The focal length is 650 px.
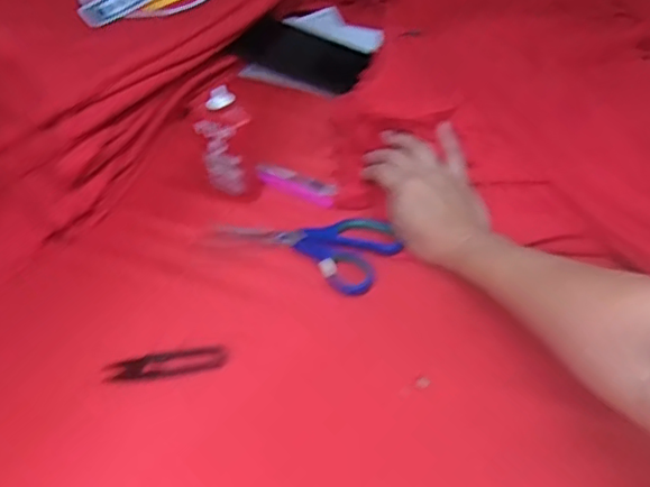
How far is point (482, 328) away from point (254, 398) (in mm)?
192

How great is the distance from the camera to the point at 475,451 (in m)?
0.47

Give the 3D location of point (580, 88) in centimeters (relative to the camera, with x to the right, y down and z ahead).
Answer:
(26.0, -15.8, 67.7)

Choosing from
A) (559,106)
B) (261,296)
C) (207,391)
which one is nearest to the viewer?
(207,391)

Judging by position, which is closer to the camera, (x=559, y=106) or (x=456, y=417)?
(x=456, y=417)

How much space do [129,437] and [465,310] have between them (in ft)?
0.94

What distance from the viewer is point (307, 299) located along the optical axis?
1.849ft

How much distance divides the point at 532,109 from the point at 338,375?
32.7 cm

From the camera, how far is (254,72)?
2.615 ft

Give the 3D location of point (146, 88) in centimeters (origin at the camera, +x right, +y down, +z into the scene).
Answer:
(-16.7, -14.6, 60.7)

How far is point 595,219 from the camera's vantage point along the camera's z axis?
0.58 m

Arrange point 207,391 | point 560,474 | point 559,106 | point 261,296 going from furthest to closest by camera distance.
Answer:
1. point 559,106
2. point 261,296
3. point 207,391
4. point 560,474

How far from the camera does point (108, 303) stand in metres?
0.57

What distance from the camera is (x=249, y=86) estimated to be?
794mm

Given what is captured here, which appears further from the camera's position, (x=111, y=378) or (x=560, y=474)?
(x=111, y=378)

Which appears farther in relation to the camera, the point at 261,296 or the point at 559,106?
the point at 559,106

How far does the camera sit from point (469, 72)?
67.7 cm

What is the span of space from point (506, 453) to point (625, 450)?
3.05 inches

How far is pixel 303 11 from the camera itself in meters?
0.92

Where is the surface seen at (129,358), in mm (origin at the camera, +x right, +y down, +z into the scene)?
(-163, 96, 539)

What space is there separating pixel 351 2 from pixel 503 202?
417mm

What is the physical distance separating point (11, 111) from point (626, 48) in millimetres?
654

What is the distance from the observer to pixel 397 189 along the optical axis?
58.2cm
